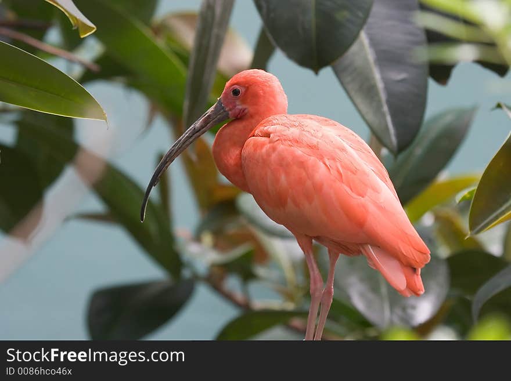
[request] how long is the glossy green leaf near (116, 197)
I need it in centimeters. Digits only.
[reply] 24.0
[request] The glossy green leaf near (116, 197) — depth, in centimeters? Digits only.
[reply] 118.1
